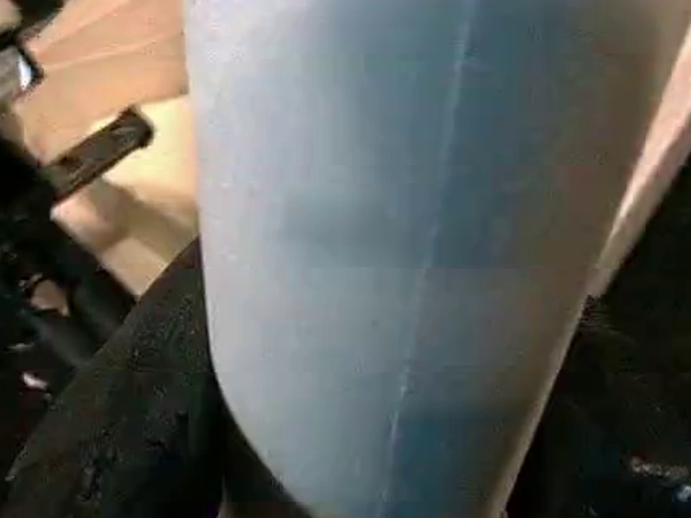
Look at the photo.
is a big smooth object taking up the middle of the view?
Yes, it is.
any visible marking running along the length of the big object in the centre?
A thin, pale line runs lengthwise down it.
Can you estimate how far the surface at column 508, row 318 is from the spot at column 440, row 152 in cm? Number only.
1.8
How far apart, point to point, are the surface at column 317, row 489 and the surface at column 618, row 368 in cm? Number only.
3.6
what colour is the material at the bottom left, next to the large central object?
It's black or very dark grey.
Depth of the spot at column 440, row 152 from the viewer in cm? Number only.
4.7
